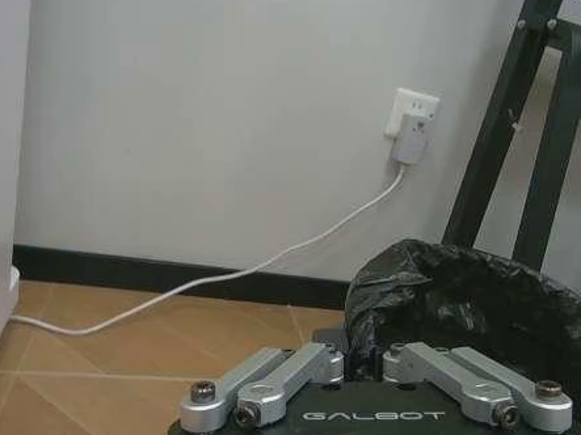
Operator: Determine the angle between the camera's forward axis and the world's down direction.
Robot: 71 deg.
